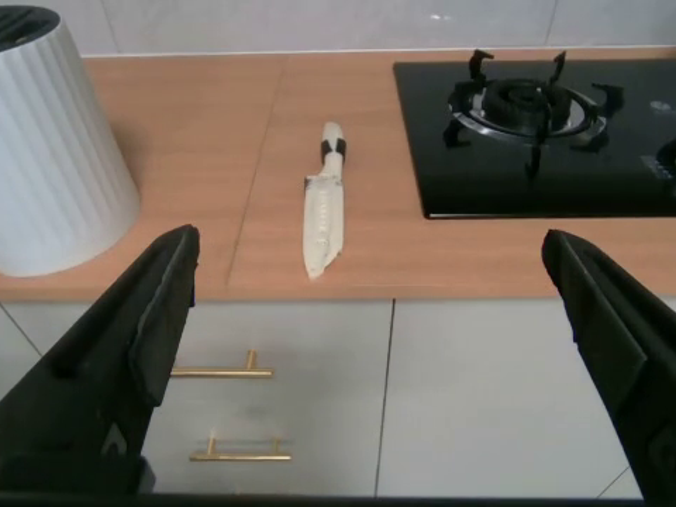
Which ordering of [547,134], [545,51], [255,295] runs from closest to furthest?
[255,295] → [547,134] → [545,51]

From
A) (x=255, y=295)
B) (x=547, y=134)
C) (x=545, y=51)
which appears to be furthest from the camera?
(x=545, y=51)

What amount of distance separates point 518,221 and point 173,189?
38.5cm

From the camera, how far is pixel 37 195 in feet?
1.251

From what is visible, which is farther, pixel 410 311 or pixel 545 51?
pixel 545 51

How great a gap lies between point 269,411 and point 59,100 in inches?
17.05

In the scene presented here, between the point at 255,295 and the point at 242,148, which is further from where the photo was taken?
the point at 242,148

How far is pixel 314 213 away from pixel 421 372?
21.9 cm

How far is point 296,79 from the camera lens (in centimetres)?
75.5

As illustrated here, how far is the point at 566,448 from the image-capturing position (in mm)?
734

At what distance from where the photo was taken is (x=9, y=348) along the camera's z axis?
1.592 feet

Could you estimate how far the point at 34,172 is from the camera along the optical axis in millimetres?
375

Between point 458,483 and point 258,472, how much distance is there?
0.376 metres

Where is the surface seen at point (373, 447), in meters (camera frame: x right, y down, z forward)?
(0.056, 0.300, 0.712)

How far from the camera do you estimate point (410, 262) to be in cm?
44.2

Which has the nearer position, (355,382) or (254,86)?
(355,382)

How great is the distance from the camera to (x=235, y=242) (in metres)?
0.464

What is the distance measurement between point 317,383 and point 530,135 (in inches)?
16.45

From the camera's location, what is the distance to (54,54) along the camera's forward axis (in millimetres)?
365

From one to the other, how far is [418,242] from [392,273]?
0.052 metres

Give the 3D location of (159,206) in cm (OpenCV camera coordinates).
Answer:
(-19.7, -5.2, 50.8)

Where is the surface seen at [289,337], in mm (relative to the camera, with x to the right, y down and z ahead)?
(-49, 85, 468)

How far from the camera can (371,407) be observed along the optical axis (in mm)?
600
